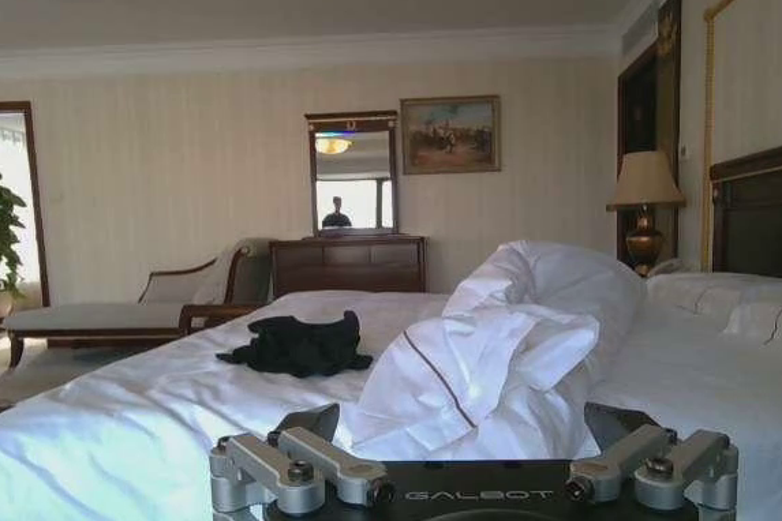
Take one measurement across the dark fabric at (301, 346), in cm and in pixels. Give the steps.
Actual span: about 26.5 cm
Edges: (233, 351), (358, 342)
Apparent span = sqrt((358 - 233)^2 + (351 - 342)^2) = 125 px
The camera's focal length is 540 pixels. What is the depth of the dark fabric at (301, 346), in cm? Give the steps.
Depth = focal length * actual span / apparent span = 540 * 26.5 / 125 = 114.5 cm
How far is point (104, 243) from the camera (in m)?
4.517
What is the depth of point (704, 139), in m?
2.794
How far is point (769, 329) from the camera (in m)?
1.419
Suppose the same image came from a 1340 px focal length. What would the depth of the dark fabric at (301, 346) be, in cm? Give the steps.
Depth = focal length * actual span / apparent span = 1340 * 26.5 / 125 = 284.1 cm
